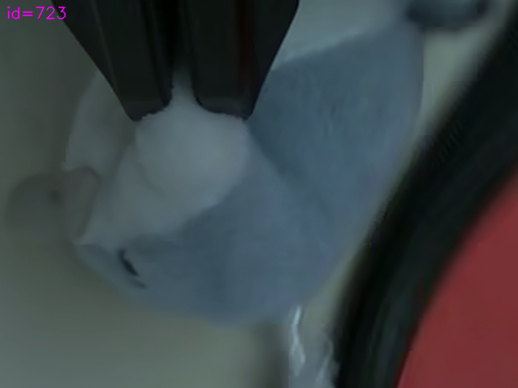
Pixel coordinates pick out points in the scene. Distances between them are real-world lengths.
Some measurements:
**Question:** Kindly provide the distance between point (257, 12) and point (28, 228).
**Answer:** Straight line: 0.134 meters.

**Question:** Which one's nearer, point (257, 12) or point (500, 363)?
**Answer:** Point (257, 12) is nearer the lens.

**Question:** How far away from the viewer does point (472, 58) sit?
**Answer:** Its depth is about 0.209 meters.

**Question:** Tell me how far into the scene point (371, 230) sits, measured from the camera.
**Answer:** Somewhere near 0.211 meters.

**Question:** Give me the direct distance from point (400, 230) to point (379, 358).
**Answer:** Looks like 0.039 meters.

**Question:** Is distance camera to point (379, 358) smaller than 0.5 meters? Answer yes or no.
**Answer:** Yes.

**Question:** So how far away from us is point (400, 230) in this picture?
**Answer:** 0.206 meters from the camera.

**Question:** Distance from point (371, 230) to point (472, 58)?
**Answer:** About 0.062 meters.

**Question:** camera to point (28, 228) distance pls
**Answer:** 0.200 meters.

